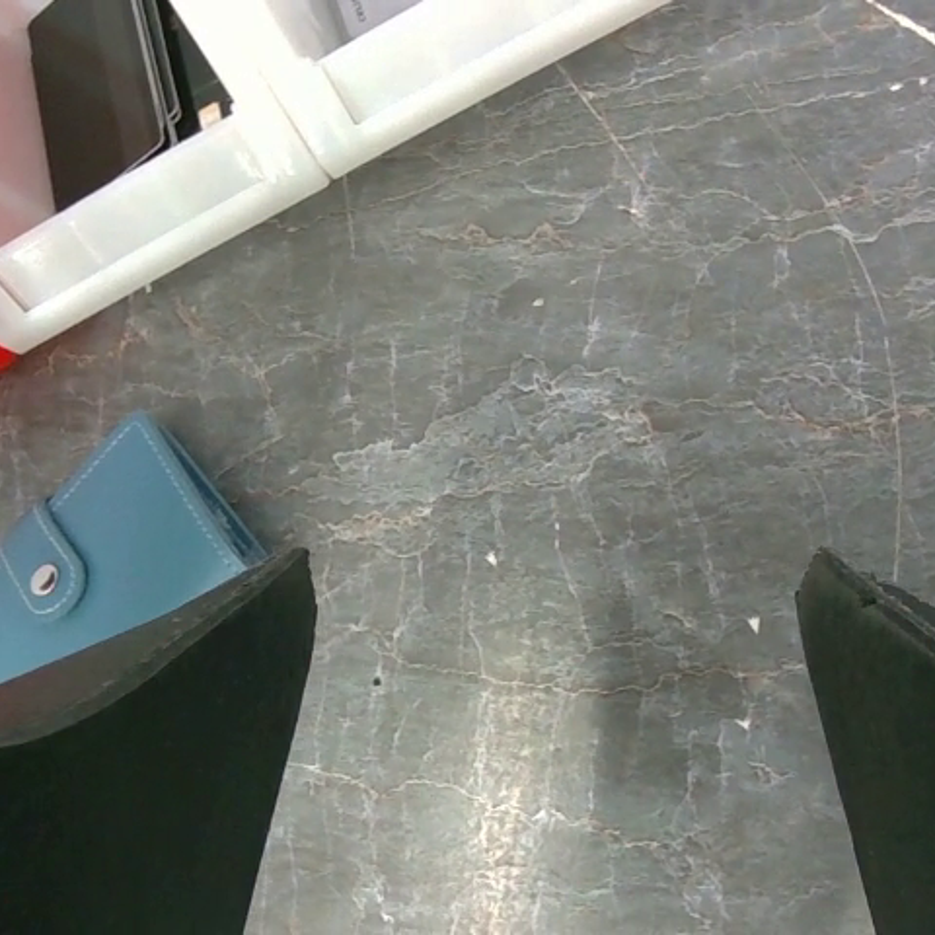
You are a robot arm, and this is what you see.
Input: Looking at this frame, how far are the fingertips from the card holder near 123,546? In cm, please. Format: JSON
Output: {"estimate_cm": 16}
